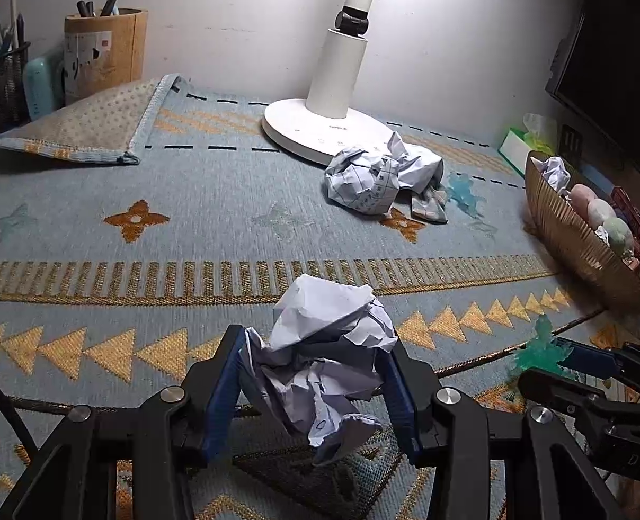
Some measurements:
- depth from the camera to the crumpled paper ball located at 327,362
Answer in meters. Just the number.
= 0.097
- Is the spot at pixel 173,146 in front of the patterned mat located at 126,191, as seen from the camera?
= no
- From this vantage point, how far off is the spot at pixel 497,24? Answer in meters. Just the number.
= 0.358
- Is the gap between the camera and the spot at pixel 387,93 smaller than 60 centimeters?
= yes
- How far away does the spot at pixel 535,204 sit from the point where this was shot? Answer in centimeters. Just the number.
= 28.9
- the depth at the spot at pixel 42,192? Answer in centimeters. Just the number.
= 17.8
